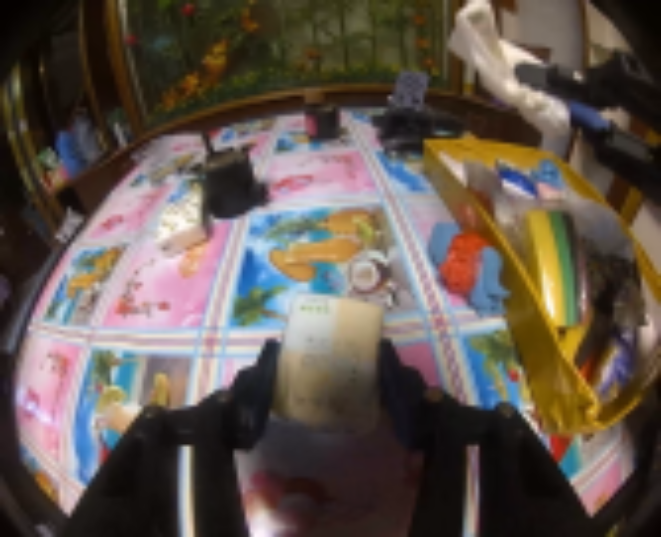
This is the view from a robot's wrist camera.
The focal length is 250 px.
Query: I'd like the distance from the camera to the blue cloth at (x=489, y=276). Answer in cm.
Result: 13.7
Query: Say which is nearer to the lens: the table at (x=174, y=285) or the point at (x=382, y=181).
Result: table at (x=174, y=285)
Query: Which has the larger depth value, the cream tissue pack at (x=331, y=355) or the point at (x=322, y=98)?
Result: point at (x=322, y=98)
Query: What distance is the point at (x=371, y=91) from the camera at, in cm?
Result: 100.2
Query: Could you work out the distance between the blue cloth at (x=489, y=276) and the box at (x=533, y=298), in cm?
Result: 3.3
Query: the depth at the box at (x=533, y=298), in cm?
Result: 11.2
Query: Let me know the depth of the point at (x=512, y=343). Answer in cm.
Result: 13.5
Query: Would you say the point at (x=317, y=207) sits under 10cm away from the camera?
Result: No.
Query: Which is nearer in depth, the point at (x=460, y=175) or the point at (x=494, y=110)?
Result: point at (x=460, y=175)
